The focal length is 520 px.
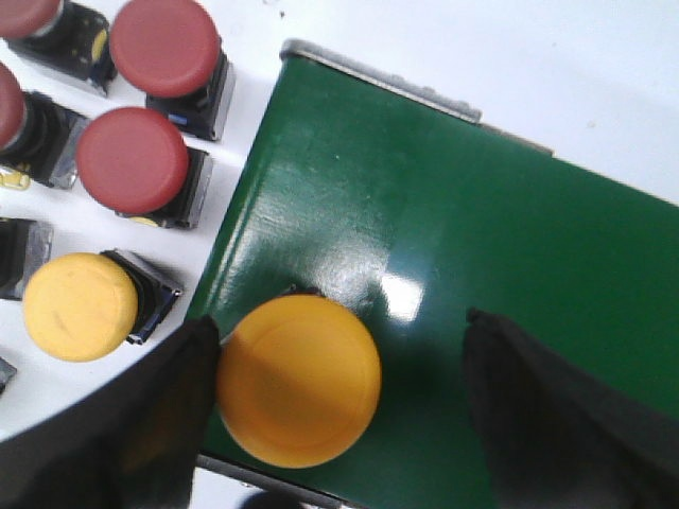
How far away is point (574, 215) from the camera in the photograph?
0.206m

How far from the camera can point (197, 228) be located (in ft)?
0.855

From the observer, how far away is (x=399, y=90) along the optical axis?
0.201m

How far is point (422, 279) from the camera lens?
200 millimetres

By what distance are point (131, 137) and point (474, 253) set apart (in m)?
0.135

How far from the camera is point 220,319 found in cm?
19.3

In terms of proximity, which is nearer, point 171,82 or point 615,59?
point 171,82

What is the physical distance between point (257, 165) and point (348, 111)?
1.60 inches

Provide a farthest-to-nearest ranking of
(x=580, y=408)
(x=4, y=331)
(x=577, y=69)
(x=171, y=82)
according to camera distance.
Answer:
(x=577, y=69)
(x=4, y=331)
(x=171, y=82)
(x=580, y=408)

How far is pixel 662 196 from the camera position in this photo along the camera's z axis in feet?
0.936

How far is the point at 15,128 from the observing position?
187 millimetres

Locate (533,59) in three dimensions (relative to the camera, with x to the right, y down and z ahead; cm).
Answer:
(10.4, -9.2, 28.2)

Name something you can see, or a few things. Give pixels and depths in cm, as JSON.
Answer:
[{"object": "round yellow push button", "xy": [297, 393], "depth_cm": 12.3}, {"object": "green belt", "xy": [509, 276], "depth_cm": 20.3}]

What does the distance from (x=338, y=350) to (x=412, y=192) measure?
92 mm

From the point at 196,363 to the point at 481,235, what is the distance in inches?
5.15

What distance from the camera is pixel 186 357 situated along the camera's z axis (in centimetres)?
10.1

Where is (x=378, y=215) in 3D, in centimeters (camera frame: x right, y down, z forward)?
(1.5, -0.6, 20.0)

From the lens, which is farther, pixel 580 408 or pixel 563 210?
pixel 563 210
